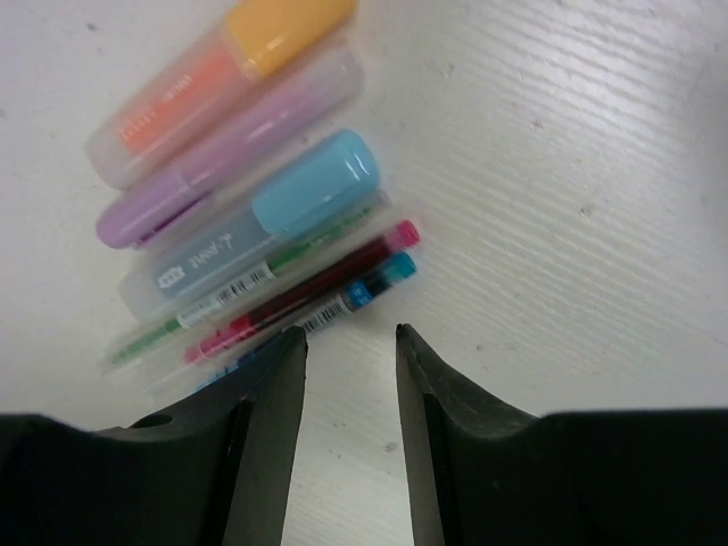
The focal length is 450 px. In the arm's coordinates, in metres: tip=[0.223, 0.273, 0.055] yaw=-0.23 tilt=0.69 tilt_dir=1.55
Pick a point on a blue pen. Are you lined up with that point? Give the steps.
Blue pen: at (370, 284)
Where the gripper would land if lowered vertically: (365, 310)
Error right in the image ≈ 0.003 m
Error up in the image ≈ 0.012 m
Image right, in the arm's axes = (cos(yaw), sin(yaw)) = (cos(-0.23), sin(-0.23)) = (0.974, -0.228)
Image up, in the arm's axes = (-sin(yaw), cos(yaw)) = (0.228, 0.974)
Move = error right × image right + error up × image up = 0.003 × (0.974, -0.228) + 0.012 × (0.228, 0.974) = (0.006, 0.011) m
Target = tip + move = (0.223, 0.273) + (0.006, 0.011) = (0.229, 0.284) m
Length of the move = √(0.006² + 0.011²) = 0.013 m
Lined up (within 0.02 m)? 0.013 < 0.02, so yes
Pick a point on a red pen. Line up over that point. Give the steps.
Red pen: at (307, 284)
Where the gripper would land if lowered vertically: (365, 310)
Error right in the image ≈ -0.021 m
Error up in the image ≈ 0.011 m
Image right, in the arm's axes = (cos(yaw), sin(yaw)) = (cos(-0.23), sin(-0.23)) = (0.974, -0.228)
Image up, in the arm's axes = (-sin(yaw), cos(yaw)) = (0.228, 0.974)
Move = error right × image right + error up × image up = -0.021 × (0.974, -0.228) + 0.011 × (0.228, 0.974) = (-0.018, 0.016) m
Target = tip + move = (0.223, 0.273) + (-0.018, 0.016) = (0.205, 0.289) m
Length of the move = √((-0.018)² + 0.016²) = 0.024 m
Lined up to begin with (within 0.02 m)? 0.024 ≥ 0.02, so no
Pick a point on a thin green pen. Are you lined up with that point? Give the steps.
Thin green pen: at (228, 290)
Where the gripper would land if lowered vertically: (365, 310)
Error right in the image ≈ -0.053 m
Error up in the image ≈ 0.009 m
Image right, in the arm's axes = (cos(yaw), sin(yaw)) = (cos(-0.23), sin(-0.23)) = (0.974, -0.228)
Image up, in the arm's axes = (-sin(yaw), cos(yaw)) = (0.228, 0.974)
Move = error right × image right + error up × image up = -0.053 × (0.974, -0.228) + 0.009 × (0.228, 0.974) = (-0.050, 0.021) m
Target = tip + move = (0.223, 0.273) + (-0.050, 0.021) = (0.173, 0.294) m
Length of the move = √((-0.050)² + 0.021²) = 0.054 m
Lined up (within 0.02 m)? 0.054 ≥ 0.02, so no
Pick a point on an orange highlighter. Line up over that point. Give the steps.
Orange highlighter: at (216, 74)
Where the gripper would land if lowered vertically: (365, 310)
Error right in the image ≈ -0.046 m
Error up in the image ≈ 0.086 m
Image right, in the arm's axes = (cos(yaw), sin(yaw)) = (cos(-0.23), sin(-0.23)) = (0.974, -0.228)
Image up, in the arm's axes = (-sin(yaw), cos(yaw)) = (0.228, 0.974)
Move = error right × image right + error up × image up = -0.046 × (0.974, -0.228) + 0.086 × (0.228, 0.974) = (-0.025, 0.094) m
Target = tip + move = (0.223, 0.273) + (-0.025, 0.094) = (0.198, 0.367) m
Length of the move = √((-0.025)² + 0.094²) = 0.097 m
Lined up to begin with (within 0.02 m)? 0.097 ≥ 0.02, so no
